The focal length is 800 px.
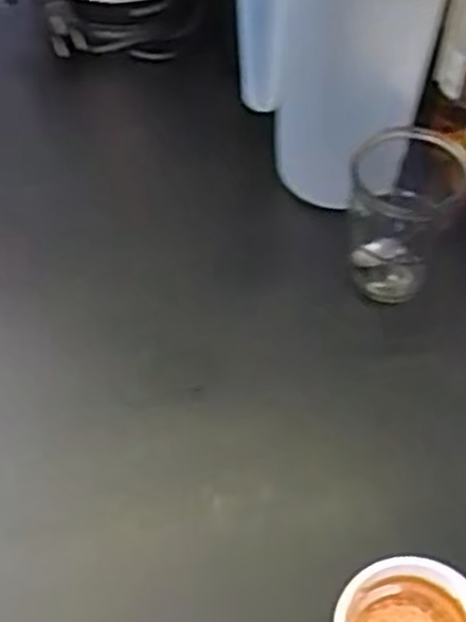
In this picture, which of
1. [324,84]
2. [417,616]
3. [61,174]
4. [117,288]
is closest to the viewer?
[417,616]

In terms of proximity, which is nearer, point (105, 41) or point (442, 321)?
point (442, 321)

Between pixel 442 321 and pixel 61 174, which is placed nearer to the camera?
pixel 442 321

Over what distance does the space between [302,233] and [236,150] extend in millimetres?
102

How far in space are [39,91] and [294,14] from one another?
380 millimetres

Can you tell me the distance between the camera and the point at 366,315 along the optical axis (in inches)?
25.17

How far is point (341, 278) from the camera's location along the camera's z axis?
65.8 centimetres

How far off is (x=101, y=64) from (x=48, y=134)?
9.3 centimetres

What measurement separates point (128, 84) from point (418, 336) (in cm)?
40.7

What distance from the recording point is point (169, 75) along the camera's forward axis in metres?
0.836

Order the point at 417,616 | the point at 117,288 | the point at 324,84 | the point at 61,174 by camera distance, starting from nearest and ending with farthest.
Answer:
the point at 417,616, the point at 324,84, the point at 117,288, the point at 61,174

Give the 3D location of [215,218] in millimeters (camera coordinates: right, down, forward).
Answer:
(-15, -80, 721)

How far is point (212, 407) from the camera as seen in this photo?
1.923 feet

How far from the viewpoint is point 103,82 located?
838 millimetres

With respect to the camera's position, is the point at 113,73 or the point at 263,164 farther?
the point at 113,73

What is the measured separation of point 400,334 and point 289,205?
0.163m

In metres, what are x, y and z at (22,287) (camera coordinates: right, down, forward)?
(-0.173, -0.018, 0.679)

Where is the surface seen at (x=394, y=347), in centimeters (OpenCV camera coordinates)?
(12.6, 2.8, 61.8)

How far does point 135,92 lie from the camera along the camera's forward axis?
32.42 inches

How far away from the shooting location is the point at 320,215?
27.61 inches

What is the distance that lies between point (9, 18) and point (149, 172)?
0.815 ft

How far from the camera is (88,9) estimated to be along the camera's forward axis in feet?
2.716

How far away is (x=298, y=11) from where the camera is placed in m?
0.546
